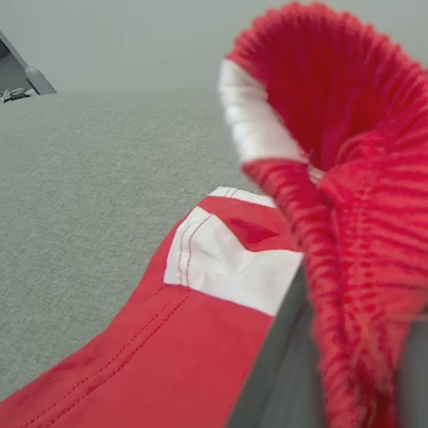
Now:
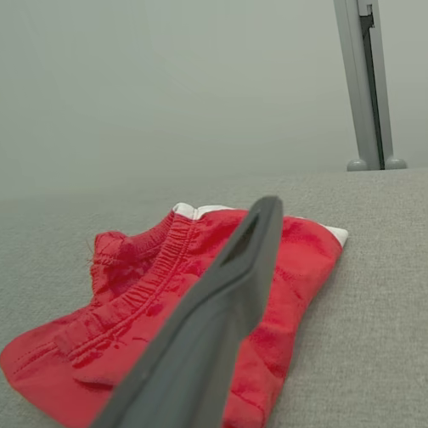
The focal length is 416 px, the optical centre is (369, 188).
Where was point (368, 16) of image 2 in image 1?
out of view
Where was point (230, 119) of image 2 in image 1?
out of view
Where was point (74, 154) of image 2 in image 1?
[136, 34]
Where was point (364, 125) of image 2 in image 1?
out of view
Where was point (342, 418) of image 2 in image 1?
out of view
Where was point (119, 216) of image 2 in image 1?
[168, 140]
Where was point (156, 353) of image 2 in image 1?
on the gripper
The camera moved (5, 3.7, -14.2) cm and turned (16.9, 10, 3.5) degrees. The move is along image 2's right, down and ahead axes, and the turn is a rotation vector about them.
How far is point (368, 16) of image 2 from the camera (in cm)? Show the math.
In image 1: out of view, so can't triangulate
Depth ≈ 65.2 cm
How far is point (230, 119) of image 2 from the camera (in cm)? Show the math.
In image 1: out of view, so can't triangulate
Depth ≈ 77.0 cm
